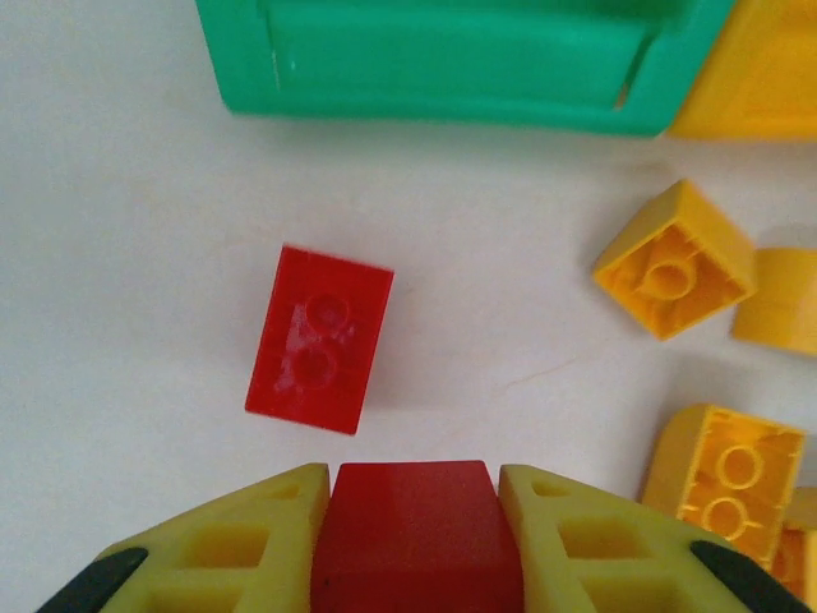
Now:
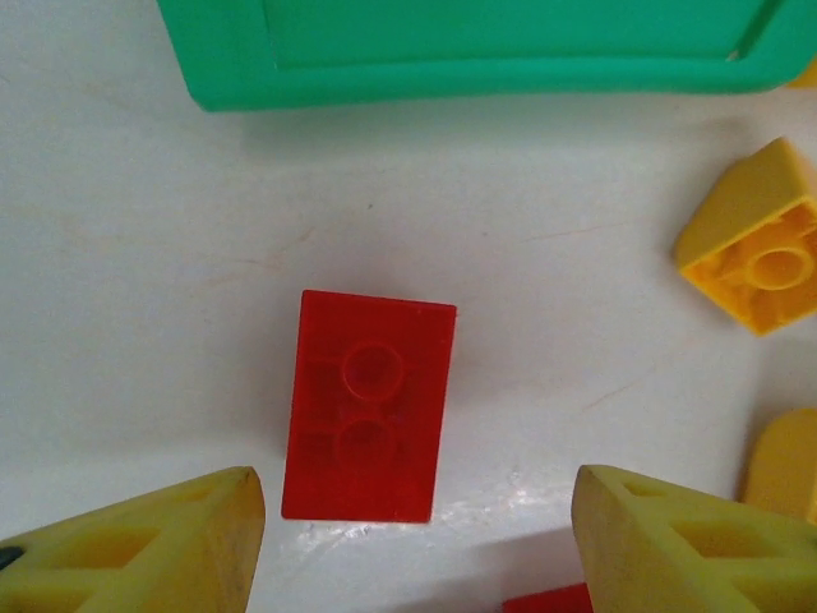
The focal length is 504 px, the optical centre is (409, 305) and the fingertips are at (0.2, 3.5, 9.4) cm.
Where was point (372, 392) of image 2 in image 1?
[324, 329]
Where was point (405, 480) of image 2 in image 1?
[339, 400]
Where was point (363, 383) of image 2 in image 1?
[318, 321]
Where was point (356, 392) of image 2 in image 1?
[312, 327]
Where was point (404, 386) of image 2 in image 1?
[347, 326]
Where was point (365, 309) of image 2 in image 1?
[324, 264]
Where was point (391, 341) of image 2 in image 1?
[341, 291]
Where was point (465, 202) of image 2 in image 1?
[426, 206]
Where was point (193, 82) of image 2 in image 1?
[224, 89]
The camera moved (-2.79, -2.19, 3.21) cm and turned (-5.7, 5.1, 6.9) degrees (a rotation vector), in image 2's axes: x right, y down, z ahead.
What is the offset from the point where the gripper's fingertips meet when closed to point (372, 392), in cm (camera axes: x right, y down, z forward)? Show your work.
Match in image 1: (324, 329)
Lens distortion: small
Corrected for the turn = (324, 329) rotated by (5.7, -5.1, -6.9) degrees = (278, 292)
Disparity in y = 292 - 392 = -100 px
Pixels from centre = 292 - 305 = -13 px
Depth = (focal length × move down - pixels from centre × move ahead) / disparity = (504 × (-2.19) - (-13) × 3.21) / (-100) = (-1103.76 - (-41.73)) / (-100) = -1062.03 / (-100) = 10.6 cm
Right of the camera = (x - centre x) × depth / focal length = (372 - 409) × 10.6 / 504 = -0.8 cm
Down from the camera = (y - centre y) × depth / focal length = (392 - 305) × 10.6 / 504 = 1.8 cm
Offset = (right, down, depth) - fingertips = (-0.8, 1.8, 10.6) - (0.2, 3.5, 9.4) = (-1.0, -1.7, 1.2) cm
Between the fingers? no
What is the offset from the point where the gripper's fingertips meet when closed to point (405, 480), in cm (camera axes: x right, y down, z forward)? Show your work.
Match in image 1: (339, 400)
Lens distortion: small
Corrected for the turn = (339, 400) rotated by (5.7, -5.1, -6.9) degrees = (303, 360)
Disparity in y = 360 - 480 = -120 px
Pixels from centre = 360 - 305 = 55 px
Depth = (focal length × move down - pixels from centre × move ahead) / disparity = (504 × (-2.19) - 55 × 3.21) / (-120) = (-1103.76 - 176.55) / (-120) = -1280.31 / (-120) = 10.7 cm
Right of the camera = (x - centre x) × depth / focal length = (405 - 409) × 10.7 / 504 = -0.1 cm
Down from the camera = (y - centre y) × depth / focal length = (480 - 305) × 10.7 / 504 = 3.7 cm
Offset = (right, down, depth) - fingertips = (-0.1, 3.7, 10.7) - (0.2, 3.5, 9.4) = (-0.3, 0.2, 1.3) cm
Between the fingers? maybe
